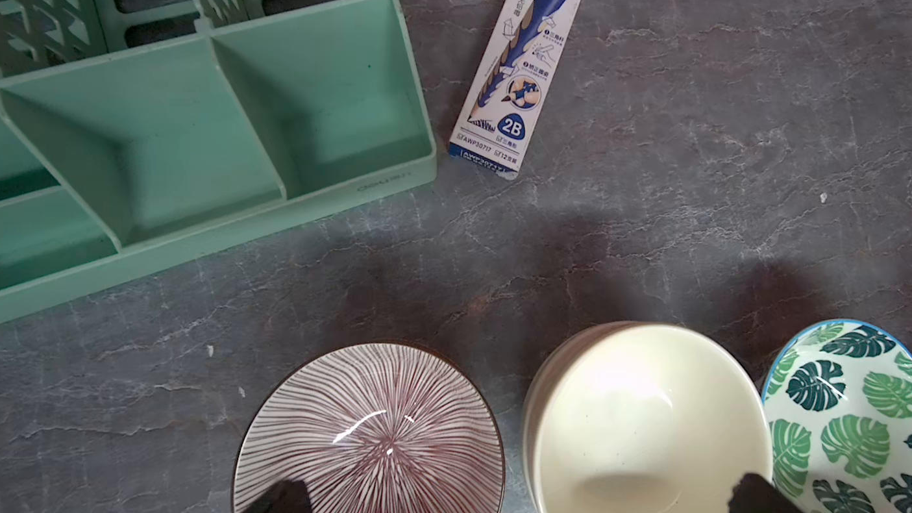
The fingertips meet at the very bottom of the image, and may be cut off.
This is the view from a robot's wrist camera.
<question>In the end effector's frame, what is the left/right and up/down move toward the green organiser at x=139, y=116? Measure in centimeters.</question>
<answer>Shift 18.8 centimeters left and 4.5 centimeters up.</answer>
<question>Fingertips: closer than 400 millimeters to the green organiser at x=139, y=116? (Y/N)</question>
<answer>Y</answer>
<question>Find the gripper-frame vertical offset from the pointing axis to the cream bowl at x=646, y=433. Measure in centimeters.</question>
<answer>Move the gripper 11.1 centimeters down.</answer>
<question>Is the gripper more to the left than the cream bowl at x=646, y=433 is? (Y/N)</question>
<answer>Y</answer>
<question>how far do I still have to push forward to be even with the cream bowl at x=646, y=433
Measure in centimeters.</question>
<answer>11.5 centimeters or so.</answer>
